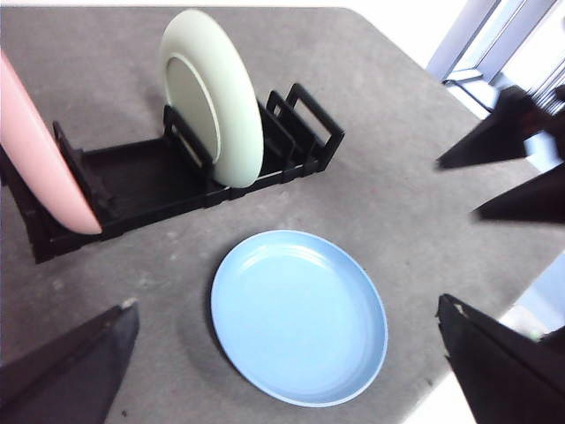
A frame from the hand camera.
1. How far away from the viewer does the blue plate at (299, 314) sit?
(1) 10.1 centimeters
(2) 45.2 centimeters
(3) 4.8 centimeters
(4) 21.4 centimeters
2
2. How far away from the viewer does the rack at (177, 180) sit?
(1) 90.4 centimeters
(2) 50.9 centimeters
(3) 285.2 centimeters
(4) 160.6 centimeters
2
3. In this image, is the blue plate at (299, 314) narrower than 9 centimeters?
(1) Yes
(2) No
2
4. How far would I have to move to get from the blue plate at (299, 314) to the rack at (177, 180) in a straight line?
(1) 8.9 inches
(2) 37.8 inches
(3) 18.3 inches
1
